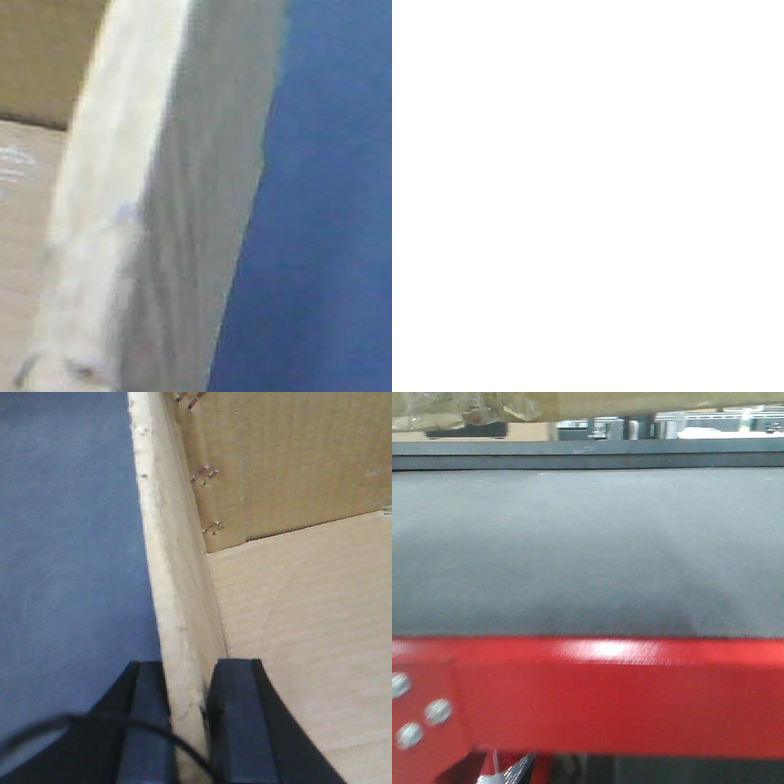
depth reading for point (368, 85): 61.9 centimetres.
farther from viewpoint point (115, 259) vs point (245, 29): Point (245, 29).
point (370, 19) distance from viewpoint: 65.5 centimetres.
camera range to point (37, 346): 9.3 centimetres.
